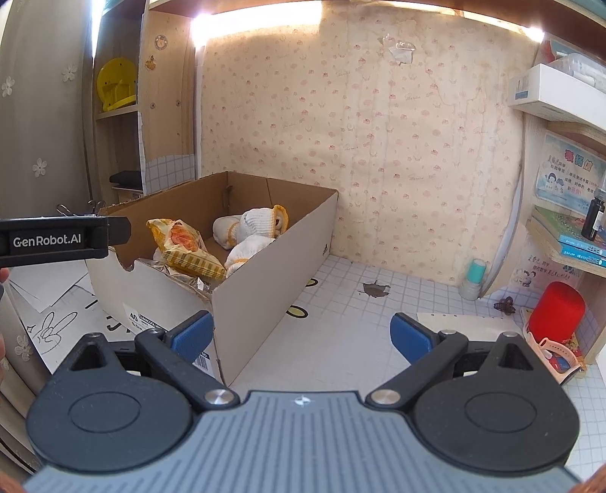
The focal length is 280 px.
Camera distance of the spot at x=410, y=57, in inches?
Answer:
approx. 12.1in
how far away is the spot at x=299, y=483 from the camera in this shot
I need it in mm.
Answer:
approx. 33mm
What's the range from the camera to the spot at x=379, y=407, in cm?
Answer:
approx. 5.3cm
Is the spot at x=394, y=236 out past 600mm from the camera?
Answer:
no
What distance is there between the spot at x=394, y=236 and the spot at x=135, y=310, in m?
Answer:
approx. 0.379m
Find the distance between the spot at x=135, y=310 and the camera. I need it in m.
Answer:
approx. 0.253m
